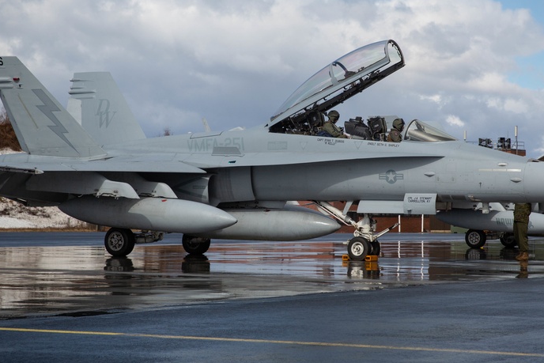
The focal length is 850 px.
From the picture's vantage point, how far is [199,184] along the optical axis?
17250 mm

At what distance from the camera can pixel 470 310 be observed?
8230 mm

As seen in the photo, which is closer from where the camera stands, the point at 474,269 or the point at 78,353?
the point at 78,353

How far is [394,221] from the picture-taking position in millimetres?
53702

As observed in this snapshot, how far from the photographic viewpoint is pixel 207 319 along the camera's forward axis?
7424 millimetres

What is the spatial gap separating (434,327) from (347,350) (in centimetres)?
142

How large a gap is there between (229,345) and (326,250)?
17.3m

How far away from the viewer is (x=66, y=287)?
10688mm

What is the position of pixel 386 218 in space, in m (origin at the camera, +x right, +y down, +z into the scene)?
(7.06, 2.30, 52.48)

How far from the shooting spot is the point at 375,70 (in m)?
16.4

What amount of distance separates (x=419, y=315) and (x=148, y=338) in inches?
107

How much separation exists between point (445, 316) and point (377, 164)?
8.41m

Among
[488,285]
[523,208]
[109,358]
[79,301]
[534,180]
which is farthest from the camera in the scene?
[523,208]

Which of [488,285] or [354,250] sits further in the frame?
[354,250]

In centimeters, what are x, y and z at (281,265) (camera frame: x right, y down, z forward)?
(17, 157, 1602)

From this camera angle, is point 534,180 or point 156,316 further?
point 534,180

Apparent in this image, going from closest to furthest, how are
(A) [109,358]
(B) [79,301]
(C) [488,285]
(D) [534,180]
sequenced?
(A) [109,358], (B) [79,301], (C) [488,285], (D) [534,180]

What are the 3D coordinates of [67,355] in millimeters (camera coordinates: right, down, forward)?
(-1314, 1120, 5592)

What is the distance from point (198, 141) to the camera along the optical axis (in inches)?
707

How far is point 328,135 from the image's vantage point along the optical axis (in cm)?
1658

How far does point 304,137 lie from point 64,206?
5.15 m

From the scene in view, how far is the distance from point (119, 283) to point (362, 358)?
6.48 meters

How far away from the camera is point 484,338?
6344mm
